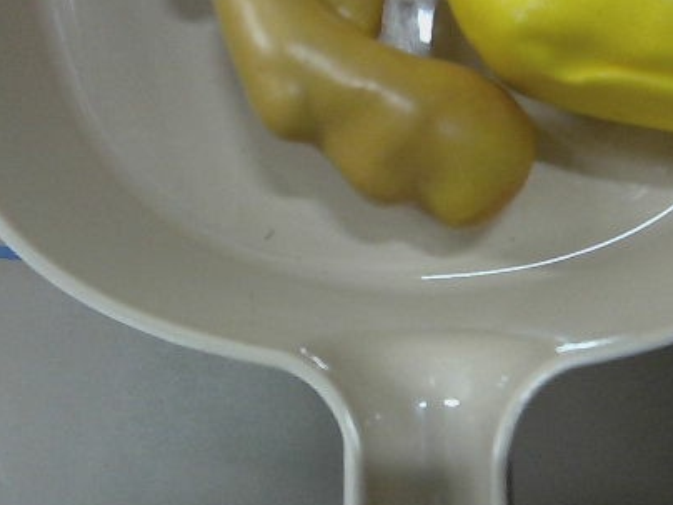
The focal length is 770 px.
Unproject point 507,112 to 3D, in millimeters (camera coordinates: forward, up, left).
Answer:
(159, 29, -36)

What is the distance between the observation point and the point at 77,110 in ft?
0.658

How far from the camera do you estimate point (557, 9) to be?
14.0 cm

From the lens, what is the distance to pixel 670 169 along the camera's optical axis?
180 millimetres

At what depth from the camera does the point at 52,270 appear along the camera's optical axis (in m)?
0.156

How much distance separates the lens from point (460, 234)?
0.188 metres

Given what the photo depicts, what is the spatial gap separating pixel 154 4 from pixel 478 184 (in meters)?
0.101

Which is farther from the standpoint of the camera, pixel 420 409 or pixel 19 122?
pixel 19 122

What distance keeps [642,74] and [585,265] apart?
0.162ft

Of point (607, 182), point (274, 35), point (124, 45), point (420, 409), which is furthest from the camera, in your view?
point (124, 45)

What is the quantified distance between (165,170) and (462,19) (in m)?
0.087

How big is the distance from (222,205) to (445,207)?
61 millimetres

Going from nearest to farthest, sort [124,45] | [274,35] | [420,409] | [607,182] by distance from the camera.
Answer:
[420,409] → [274,35] → [607,182] → [124,45]

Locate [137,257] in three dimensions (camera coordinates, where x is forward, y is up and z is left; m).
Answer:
(0.177, -0.001, 0.045)

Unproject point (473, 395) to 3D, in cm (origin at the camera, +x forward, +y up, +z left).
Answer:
(14.0, -2.6, -2.5)

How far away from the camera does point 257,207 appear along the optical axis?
19.8cm

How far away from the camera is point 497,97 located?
16.0 centimetres

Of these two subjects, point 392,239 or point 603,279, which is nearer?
point 603,279

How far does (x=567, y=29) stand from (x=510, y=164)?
3.1cm

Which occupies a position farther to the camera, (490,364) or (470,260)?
(470,260)

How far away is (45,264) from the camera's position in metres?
0.156

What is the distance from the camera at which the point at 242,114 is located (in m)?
0.201

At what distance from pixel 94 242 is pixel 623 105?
11.6 centimetres
